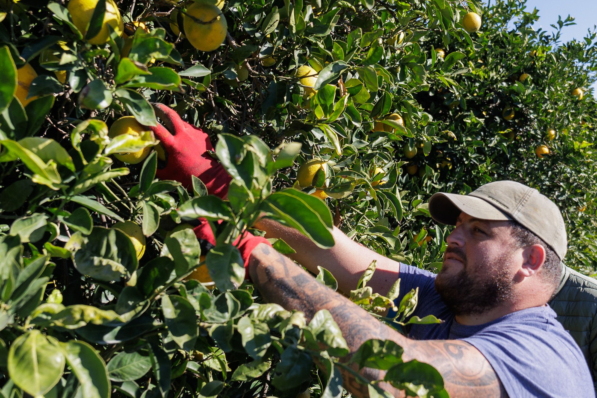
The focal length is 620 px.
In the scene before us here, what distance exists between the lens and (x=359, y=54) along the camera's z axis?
5.62ft

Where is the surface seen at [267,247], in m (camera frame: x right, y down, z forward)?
(-0.07, 0.11, 1.38)

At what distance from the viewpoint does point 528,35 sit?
570 cm

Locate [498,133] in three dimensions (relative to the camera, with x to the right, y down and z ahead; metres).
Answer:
(1.69, -0.56, 5.10)

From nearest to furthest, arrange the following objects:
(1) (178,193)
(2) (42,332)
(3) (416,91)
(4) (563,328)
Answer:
(2) (42,332)
(1) (178,193)
(4) (563,328)
(3) (416,91)

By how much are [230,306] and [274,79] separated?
73cm

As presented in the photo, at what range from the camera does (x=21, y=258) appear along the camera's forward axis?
95 cm

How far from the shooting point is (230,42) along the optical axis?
145 cm

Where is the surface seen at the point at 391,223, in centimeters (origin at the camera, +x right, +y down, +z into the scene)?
(46, 12, 302)

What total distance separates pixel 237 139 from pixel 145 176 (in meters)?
0.28

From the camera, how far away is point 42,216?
0.94 m

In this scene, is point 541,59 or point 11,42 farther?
point 541,59

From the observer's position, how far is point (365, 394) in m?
1.15

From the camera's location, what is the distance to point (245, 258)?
1407 millimetres

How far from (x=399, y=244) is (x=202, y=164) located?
1156 mm

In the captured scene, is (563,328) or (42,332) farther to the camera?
(563,328)

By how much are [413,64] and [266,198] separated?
1471 millimetres

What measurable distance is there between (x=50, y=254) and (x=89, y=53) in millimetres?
351

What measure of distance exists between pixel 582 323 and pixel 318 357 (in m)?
2.01

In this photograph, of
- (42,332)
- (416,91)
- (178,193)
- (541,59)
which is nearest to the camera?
(42,332)

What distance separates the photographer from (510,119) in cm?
520

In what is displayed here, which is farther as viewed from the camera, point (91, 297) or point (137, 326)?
point (91, 297)

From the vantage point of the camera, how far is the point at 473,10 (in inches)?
84.3
